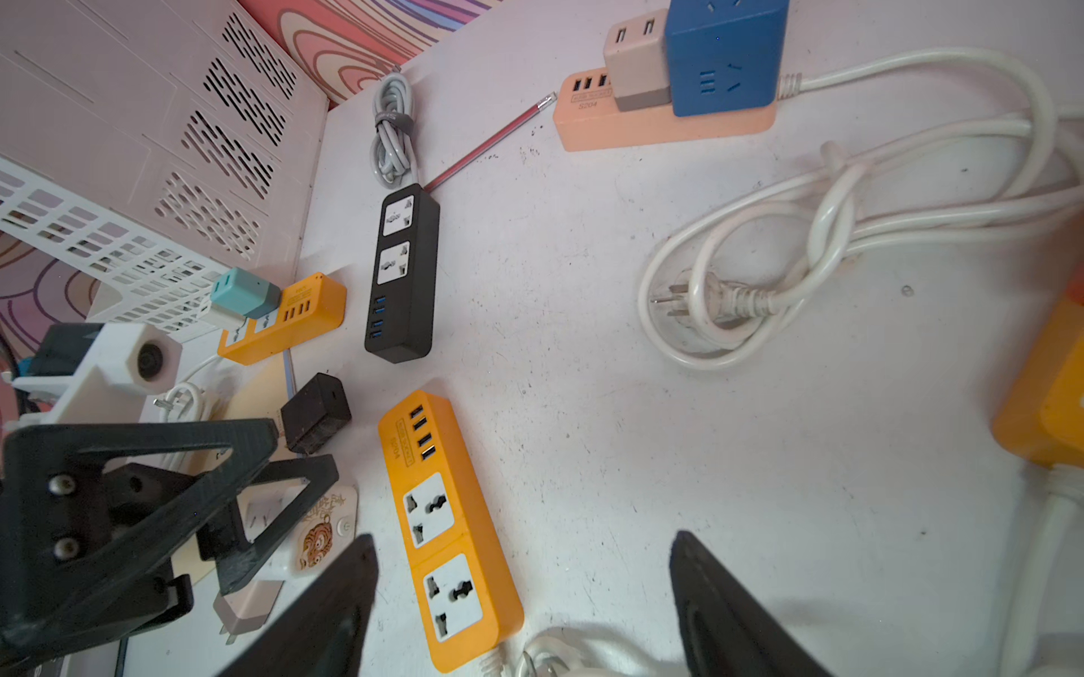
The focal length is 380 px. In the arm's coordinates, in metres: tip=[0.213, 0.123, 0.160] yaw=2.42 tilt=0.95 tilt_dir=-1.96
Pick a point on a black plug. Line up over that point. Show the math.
Black plug: pixel (316, 412)
Spot straight below the gripper: (636, 534)
Offset right in the picture ≈ -0.258 m
Offset up in the picture ≈ 0.083 m
Picture right, in the arm's axes = (cos(yaw), sin(yaw)) = (cos(2.42), sin(2.42)) = (-0.751, 0.661)
Picture up, in the arm's axes = (-sin(yaw), cos(yaw)) = (-0.661, -0.751)
Move = offset right × picture right + offset up × picture up = -0.258 × (-0.751, 0.661) + 0.083 × (-0.661, -0.751) = (0.139, -0.233) m
Target = tip + move = (0.213, 0.123) + (0.139, -0.233) = (0.352, -0.110) m
Length of the move = √(0.139² + (-0.233)²) = 0.271 m
Lined up to begin with (within 0.02 m)? 0.271 ≥ 0.02, so no
